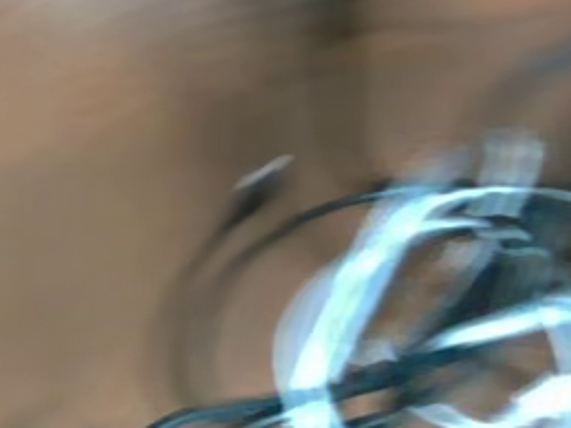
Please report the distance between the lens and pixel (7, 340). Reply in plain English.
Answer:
Close to 0.530 m.
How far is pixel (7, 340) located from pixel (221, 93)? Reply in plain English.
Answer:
0.268 m or so.
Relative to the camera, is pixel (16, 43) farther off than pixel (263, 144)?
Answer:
yep
